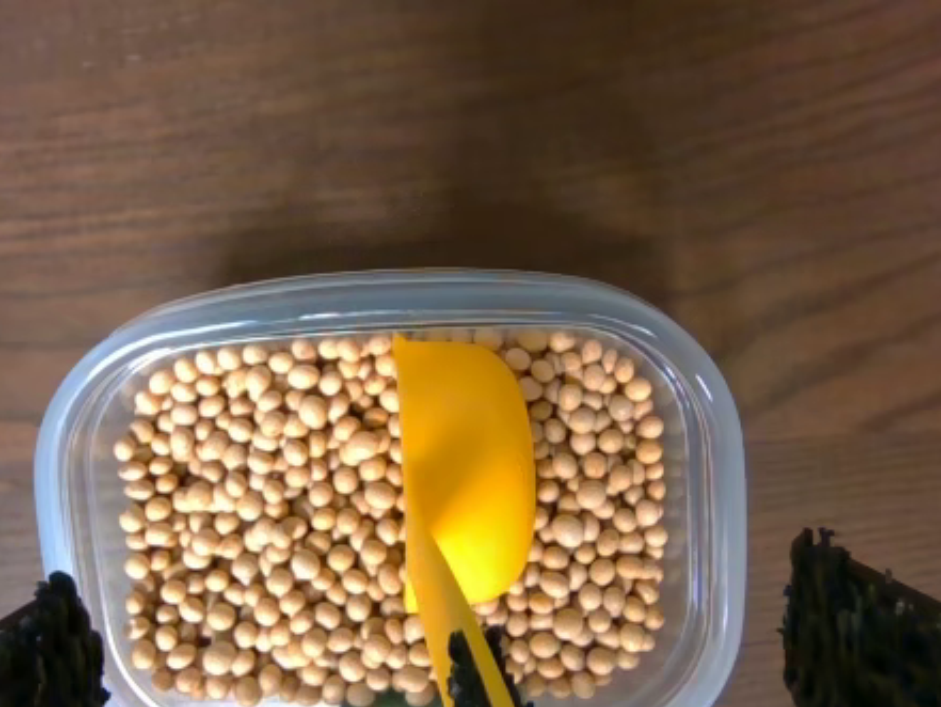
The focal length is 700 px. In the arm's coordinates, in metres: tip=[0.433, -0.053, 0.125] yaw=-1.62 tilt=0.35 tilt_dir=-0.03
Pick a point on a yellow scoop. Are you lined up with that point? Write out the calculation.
Yellow scoop: at (464, 415)
Where the gripper would land: (420, 538)
Error right in the image: about 0.009 m
Error up in the image: about 0.022 m
Image right, in the arm's axes = (cos(yaw), sin(yaw)) = (cos(-1.62), sin(-1.62)) = (-0.049, -0.999)
Image up, in the arm's axes = (-sin(yaw), cos(yaw)) = (0.999, -0.049)
Move = error right * image right + error up * image up = 0.009 * (-0.049, -0.999) + 0.022 * (0.999, -0.049) = (0.022, -0.010) m
New position = tip + move = (0.433, -0.053) + (0.022, -0.010) = (0.455, -0.063) m
Length of the move = sqrt(0.022^2 + (-0.010)^2) = 0.024 m
Lined up (within 0.02 m)? 0.024 >= 0.02, so no
